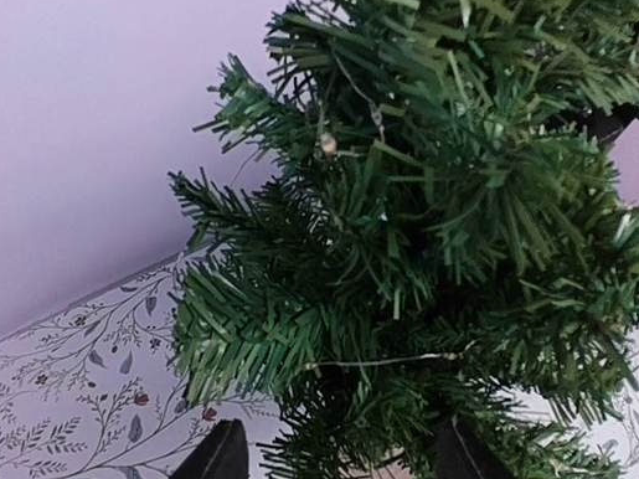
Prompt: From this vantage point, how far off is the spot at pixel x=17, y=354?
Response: That's 40.6 centimetres.

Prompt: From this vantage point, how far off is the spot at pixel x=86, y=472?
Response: That's 31.4 centimetres.

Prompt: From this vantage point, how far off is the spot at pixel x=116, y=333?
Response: That's 45.0 centimetres.

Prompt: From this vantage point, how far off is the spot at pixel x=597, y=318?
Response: That's 8.4 centimetres.

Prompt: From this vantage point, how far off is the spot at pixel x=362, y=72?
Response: That's 11.1 centimetres.

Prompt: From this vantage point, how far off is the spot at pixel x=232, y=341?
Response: That's 12.2 centimetres.

